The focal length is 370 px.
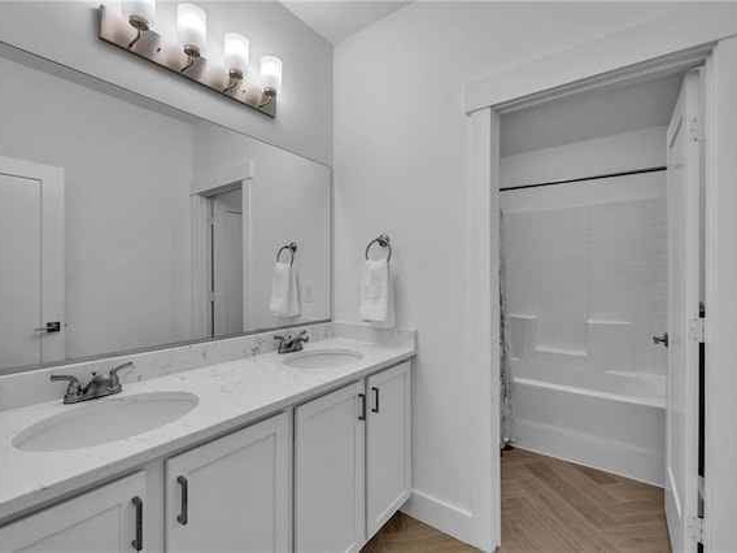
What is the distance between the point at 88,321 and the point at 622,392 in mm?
3413

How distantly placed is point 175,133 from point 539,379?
126 inches

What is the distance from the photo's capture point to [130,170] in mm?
1345

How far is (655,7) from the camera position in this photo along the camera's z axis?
4.39ft

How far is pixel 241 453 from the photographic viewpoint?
1040 millimetres

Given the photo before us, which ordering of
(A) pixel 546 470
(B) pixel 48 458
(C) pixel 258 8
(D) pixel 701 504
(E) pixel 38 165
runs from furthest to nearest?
1. (A) pixel 546 470
2. (C) pixel 258 8
3. (D) pixel 701 504
4. (E) pixel 38 165
5. (B) pixel 48 458

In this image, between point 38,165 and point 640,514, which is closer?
point 38,165

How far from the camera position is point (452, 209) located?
1773mm

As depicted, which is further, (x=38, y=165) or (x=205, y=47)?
(x=205, y=47)

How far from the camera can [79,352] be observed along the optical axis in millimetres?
1196

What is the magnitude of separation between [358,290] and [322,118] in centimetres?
103

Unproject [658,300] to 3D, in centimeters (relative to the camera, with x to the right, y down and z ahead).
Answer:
(215, 18, 284)

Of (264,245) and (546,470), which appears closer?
(264,245)

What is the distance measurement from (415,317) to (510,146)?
77.9 inches

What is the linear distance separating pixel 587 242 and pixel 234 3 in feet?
9.63

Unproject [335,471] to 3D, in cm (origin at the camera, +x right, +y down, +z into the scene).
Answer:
(-13, 73, 138)

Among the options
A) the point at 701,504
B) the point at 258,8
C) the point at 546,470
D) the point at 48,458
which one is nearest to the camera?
the point at 48,458

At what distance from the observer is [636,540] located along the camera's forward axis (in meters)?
1.76

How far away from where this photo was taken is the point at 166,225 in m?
1.45

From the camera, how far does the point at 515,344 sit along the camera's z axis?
10.9 ft

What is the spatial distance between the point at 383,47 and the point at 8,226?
186 centimetres

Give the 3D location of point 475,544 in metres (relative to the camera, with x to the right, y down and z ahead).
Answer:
(0.48, 1.21, 1.69)

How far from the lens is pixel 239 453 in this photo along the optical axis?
3.39 feet
